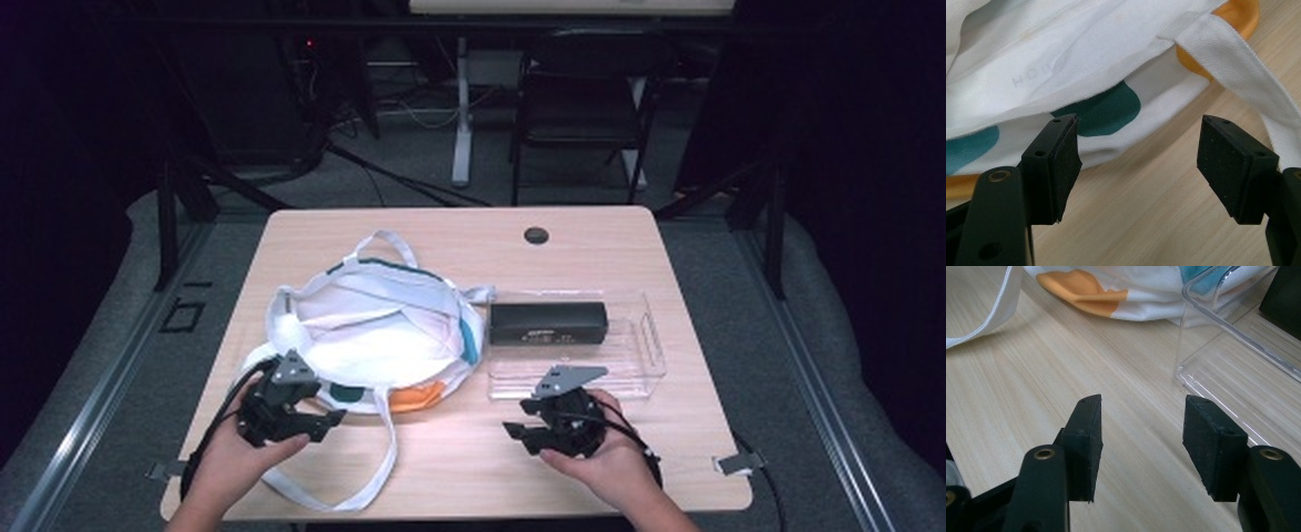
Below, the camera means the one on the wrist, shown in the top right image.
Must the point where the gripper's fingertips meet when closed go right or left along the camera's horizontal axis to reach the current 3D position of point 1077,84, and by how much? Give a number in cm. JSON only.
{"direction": "left", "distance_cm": 3.8}

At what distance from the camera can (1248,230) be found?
15.1 centimetres

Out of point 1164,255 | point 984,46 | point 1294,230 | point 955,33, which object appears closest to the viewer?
point 1294,230

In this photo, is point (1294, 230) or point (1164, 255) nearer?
point (1294, 230)

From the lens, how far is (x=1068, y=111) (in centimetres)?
15.3

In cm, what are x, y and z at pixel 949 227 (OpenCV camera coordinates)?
(-4.8, 2.6, 6.6)

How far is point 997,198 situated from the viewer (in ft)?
0.205

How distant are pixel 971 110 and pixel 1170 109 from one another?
0.142 metres

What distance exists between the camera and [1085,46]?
6.66 inches

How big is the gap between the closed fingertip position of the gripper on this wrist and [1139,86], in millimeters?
62

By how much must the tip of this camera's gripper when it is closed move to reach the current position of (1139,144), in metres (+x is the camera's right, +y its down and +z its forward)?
(0.001, 0.006, 0.057)

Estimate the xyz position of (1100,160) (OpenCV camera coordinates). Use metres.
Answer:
(-0.014, 0.016, 0.144)

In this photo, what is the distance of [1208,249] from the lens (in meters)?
0.148

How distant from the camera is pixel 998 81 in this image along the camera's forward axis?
180 millimetres

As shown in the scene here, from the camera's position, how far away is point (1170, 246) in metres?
0.149

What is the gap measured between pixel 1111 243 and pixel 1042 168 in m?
0.098

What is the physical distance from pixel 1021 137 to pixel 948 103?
3.16 inches

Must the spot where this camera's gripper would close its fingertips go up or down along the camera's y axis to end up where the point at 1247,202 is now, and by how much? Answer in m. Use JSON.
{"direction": "down", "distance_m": 0.021}

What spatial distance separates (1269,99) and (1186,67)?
0.054 meters

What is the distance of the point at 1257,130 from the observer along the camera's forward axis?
6.67 inches

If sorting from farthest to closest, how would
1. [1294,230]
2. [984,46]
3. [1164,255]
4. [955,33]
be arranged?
[984,46] > [955,33] > [1164,255] > [1294,230]

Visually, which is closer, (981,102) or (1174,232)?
(1174,232)

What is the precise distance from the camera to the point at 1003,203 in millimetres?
61

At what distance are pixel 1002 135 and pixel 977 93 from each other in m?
0.067

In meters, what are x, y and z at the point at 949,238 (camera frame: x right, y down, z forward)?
(-0.046, 0.028, 0.063)

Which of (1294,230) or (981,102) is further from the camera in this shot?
(981,102)

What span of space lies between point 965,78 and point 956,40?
0.028m
